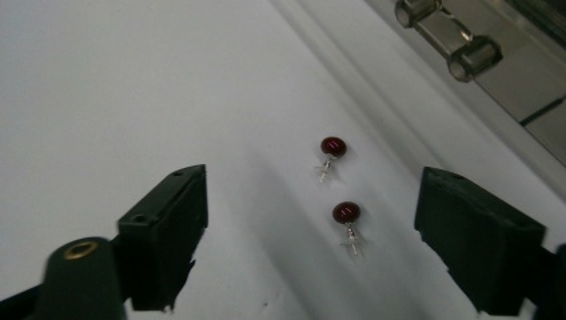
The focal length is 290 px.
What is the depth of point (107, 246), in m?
0.06
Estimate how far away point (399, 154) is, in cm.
12.7
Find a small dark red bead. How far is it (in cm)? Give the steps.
Location: (346, 210)
Edges: (333, 212), (359, 212)
Apparent size = 359 − 333 = 26 px
Physical size ≈ 1.1 cm
Distance = focal length × physical size ÷ apparent size = 290 × 1.1 ÷ 26 = 12.3 cm
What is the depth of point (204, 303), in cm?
12.2
